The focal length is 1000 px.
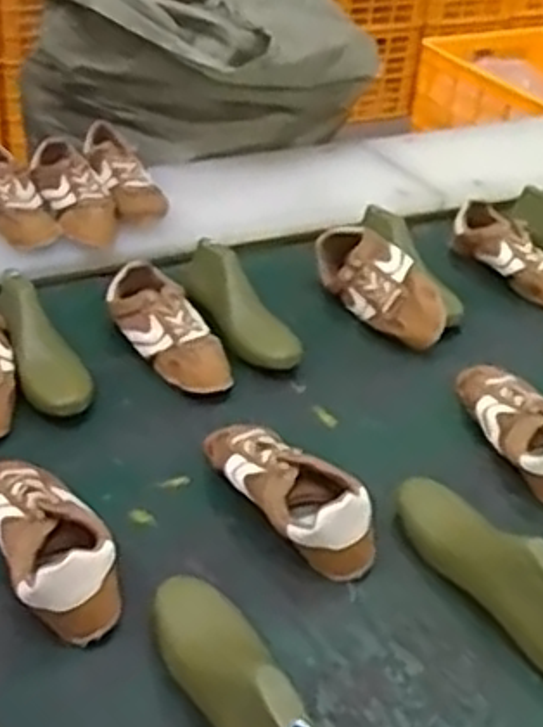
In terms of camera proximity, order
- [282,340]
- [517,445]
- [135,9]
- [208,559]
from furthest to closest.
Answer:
[135,9] → [282,340] → [517,445] → [208,559]

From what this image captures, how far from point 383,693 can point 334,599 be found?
0.104 meters

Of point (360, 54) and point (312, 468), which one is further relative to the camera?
point (360, 54)

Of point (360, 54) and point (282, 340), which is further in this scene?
point (360, 54)

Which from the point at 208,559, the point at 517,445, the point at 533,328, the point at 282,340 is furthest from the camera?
the point at 533,328

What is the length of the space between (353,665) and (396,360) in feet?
1.619

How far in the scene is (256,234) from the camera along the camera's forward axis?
1.500 metres

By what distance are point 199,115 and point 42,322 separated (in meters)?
0.596

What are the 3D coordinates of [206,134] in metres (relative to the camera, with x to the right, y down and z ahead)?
(-0.107, -0.378, 1.642)

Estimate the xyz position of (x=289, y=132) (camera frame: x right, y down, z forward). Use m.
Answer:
(0.030, -0.394, 1.711)

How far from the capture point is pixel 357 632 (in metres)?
0.900

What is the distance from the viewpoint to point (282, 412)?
1177 millimetres

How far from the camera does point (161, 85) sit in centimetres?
155.6

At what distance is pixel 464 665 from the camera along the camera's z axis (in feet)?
2.907

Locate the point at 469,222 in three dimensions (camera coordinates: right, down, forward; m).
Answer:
(0.289, -0.207, 1.497)

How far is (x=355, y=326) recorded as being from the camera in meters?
1.346

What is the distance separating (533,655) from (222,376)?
1.491 ft

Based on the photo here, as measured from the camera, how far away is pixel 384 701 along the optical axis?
0.849 meters

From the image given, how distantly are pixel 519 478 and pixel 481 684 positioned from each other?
0.289 m

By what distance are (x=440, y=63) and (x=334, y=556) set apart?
170.8 cm

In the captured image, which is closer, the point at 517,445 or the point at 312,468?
the point at 312,468

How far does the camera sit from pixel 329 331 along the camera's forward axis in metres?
1.324

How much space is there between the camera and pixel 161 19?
60.56 inches
